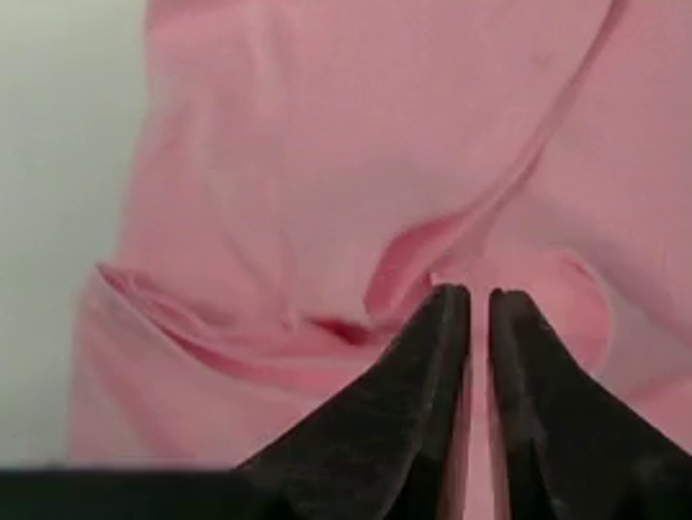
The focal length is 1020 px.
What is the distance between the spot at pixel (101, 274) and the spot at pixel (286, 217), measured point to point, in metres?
0.087
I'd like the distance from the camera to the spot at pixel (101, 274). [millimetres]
430
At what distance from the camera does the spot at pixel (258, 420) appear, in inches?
15.0
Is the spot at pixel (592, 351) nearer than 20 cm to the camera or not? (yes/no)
No.
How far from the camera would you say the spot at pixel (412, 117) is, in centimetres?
37.9
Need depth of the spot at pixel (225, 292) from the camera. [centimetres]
40.1
